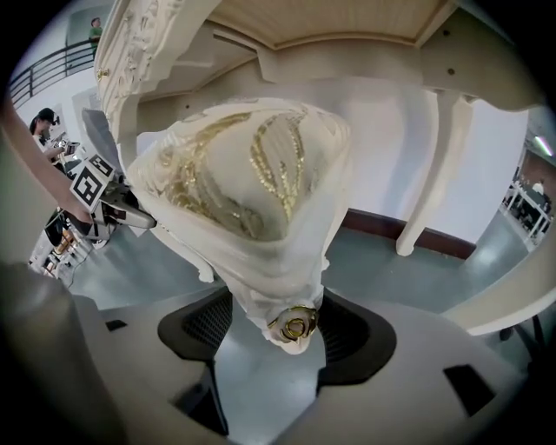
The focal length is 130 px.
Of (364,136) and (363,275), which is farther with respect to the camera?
(363,275)

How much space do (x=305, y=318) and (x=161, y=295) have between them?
24.84 inches

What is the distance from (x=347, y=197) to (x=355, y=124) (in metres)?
0.256

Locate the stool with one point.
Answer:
(244, 183)

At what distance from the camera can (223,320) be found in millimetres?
73

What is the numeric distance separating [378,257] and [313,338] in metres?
0.352

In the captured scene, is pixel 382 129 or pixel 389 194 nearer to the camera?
pixel 382 129

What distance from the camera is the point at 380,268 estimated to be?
0.374 meters

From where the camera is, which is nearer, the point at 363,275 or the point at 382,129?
the point at 382,129

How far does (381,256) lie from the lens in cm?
40.4

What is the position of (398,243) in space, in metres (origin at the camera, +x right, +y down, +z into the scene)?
(0.462, 0.071, 0.393)

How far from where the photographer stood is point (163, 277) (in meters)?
0.458

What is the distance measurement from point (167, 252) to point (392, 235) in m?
1.051

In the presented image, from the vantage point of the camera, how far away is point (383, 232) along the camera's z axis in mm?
453

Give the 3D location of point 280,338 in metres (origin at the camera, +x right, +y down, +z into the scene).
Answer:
(0.003, 0.068, 0.065)

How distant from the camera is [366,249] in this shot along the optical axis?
17.36 inches

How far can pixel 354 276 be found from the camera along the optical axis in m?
0.377

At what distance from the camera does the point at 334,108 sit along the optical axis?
304 millimetres
